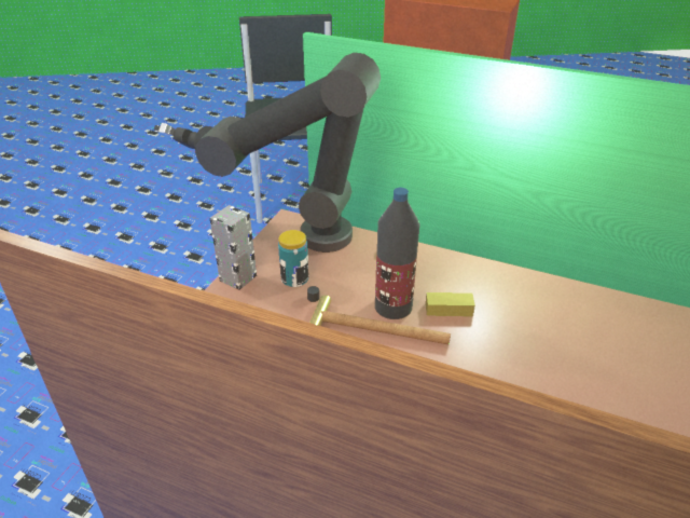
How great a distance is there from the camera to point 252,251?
1.461m

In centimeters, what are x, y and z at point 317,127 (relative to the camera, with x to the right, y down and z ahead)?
(-8.1, -38.4, 179.4)

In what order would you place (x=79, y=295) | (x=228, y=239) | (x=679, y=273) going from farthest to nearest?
(x=679, y=273)
(x=228, y=239)
(x=79, y=295)

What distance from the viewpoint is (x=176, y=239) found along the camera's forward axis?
9.365 feet

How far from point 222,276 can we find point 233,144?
316 millimetres

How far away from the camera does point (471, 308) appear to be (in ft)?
4.524

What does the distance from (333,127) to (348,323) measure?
0.444 m

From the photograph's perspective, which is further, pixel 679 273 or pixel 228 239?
pixel 679 273

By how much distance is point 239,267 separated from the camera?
1436 millimetres

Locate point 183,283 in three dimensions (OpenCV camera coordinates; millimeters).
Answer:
(-684, 103, 2597)

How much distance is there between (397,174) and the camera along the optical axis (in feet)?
5.820

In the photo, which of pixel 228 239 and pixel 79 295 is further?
pixel 228 239

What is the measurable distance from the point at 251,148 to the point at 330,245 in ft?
1.042

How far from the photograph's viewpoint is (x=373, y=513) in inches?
34.44

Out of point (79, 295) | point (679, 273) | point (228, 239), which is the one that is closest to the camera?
point (79, 295)

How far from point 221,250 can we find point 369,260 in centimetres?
37.6

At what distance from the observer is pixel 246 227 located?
1.405 meters

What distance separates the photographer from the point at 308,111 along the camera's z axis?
1367 mm

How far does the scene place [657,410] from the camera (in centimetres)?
118.2

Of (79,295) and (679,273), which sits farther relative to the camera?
(679,273)

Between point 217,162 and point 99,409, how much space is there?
644 millimetres

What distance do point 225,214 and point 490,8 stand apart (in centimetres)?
182.2

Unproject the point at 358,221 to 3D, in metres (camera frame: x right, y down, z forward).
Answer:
(0.042, -0.118, 1.930)
